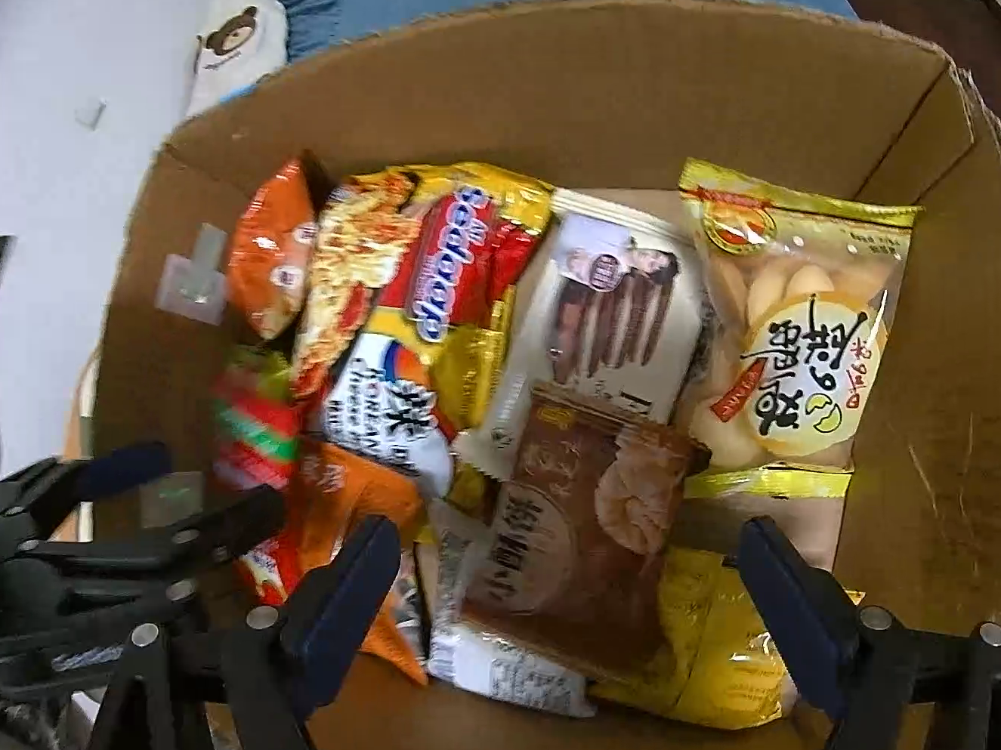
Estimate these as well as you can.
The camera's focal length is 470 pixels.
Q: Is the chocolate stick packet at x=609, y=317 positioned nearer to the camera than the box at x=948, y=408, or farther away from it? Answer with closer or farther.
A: farther
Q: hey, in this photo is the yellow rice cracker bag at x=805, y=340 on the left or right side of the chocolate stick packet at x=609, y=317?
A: right
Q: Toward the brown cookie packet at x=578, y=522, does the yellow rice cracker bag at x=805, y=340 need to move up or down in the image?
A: down
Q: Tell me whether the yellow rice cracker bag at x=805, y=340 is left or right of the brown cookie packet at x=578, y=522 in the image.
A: right
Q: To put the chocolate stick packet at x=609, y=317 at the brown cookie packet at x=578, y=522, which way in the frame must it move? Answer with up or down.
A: down
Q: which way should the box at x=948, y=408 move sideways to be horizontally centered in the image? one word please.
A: left
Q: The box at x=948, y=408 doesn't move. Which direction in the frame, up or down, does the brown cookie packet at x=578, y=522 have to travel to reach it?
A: up
